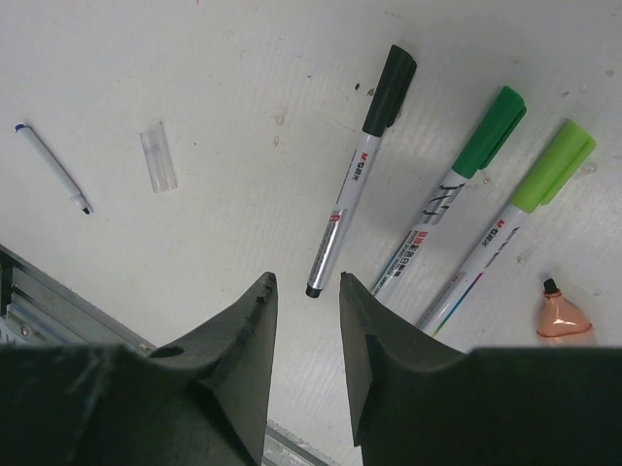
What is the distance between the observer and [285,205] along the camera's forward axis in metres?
0.227

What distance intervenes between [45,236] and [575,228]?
0.378 meters

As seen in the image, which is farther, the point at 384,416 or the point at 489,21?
the point at 489,21

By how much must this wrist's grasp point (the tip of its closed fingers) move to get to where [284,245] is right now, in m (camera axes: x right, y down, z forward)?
(-0.016, -0.012, 0.084)

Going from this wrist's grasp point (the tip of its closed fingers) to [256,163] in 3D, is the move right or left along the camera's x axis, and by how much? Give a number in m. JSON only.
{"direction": "left", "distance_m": 0.032}

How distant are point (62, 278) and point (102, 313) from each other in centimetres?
4.9

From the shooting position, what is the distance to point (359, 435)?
9.2cm

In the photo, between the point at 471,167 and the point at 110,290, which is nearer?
the point at 471,167

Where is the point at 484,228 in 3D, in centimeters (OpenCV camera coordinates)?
(8.6, -0.4, 18.8)

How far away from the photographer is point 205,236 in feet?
0.834

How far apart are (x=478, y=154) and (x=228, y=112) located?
14.1 centimetres

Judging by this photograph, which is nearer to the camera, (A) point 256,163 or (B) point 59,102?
(A) point 256,163

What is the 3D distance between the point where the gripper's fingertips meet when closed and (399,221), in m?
0.077

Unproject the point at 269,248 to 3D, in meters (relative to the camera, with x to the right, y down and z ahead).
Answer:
(-0.027, 0.008, 0.238)

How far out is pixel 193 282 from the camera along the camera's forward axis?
26.9cm

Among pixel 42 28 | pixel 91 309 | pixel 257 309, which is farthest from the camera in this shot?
pixel 91 309

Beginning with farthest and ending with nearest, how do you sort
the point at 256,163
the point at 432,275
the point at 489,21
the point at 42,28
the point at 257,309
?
1. the point at 42,28
2. the point at 256,163
3. the point at 432,275
4. the point at 489,21
5. the point at 257,309

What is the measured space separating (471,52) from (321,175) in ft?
0.309

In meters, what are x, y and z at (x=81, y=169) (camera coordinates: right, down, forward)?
(-0.174, -0.050, 0.283)

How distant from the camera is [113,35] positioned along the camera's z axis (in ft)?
0.793

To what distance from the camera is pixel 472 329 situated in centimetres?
20.3

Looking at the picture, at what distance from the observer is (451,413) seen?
41mm

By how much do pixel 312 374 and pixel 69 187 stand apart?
228 millimetres

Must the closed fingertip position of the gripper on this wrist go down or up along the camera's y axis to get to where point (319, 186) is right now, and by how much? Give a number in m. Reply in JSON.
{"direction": "up", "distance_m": 0.045}

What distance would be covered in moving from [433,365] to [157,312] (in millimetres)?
269

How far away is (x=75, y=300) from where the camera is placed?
1.067 ft

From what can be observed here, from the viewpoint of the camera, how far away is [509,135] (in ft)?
0.571
